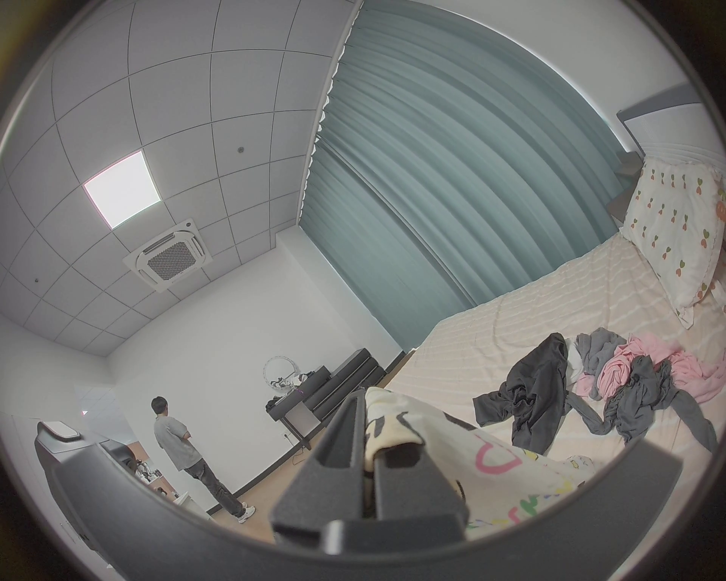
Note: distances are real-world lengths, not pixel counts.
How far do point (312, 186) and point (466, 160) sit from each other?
2.09 metres

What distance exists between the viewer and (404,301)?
2.45m

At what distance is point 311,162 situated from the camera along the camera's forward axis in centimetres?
226.6

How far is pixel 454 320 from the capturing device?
1.57 metres

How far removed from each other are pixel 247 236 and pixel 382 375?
295.4 cm

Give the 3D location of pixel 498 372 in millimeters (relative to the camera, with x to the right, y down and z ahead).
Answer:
(566, 340, 672)

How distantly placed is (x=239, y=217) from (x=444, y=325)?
2744 millimetres

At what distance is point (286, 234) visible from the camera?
3.19 meters

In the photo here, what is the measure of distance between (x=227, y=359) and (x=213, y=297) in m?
1.03

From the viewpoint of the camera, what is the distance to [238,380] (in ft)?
7.94

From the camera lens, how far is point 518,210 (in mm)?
1071

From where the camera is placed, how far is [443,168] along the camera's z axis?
128.8 centimetres

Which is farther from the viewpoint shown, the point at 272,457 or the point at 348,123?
the point at 272,457

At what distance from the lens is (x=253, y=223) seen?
99.53 inches

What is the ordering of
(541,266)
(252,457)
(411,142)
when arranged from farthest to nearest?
1. (252,457)
2. (411,142)
3. (541,266)

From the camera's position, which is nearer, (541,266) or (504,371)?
(504,371)

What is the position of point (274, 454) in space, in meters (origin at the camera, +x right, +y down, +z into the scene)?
(-1.274, 2.374, 2.163)

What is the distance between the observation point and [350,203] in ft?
7.21

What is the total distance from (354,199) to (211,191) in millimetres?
1597

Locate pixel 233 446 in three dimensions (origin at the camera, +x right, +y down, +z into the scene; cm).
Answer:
(-185.6, 224.5, 201.6)

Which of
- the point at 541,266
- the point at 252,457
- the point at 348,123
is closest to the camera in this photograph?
the point at 541,266

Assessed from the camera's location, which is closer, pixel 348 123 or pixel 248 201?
pixel 348 123

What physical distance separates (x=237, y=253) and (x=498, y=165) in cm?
341.2
